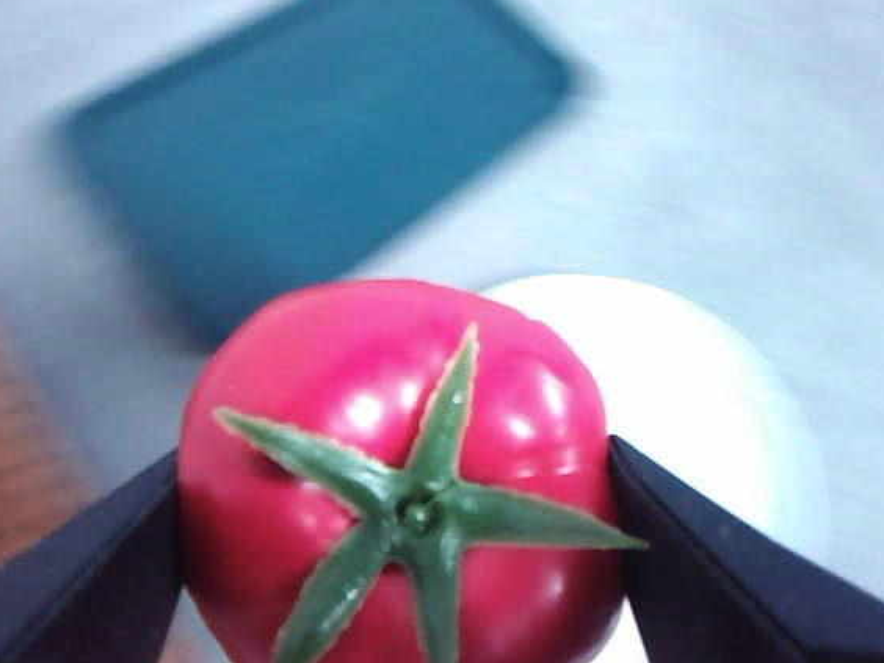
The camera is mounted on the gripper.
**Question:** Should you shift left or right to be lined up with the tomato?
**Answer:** left

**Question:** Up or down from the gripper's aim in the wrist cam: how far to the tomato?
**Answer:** 2.1 cm up

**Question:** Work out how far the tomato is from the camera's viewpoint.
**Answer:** 11.1 cm

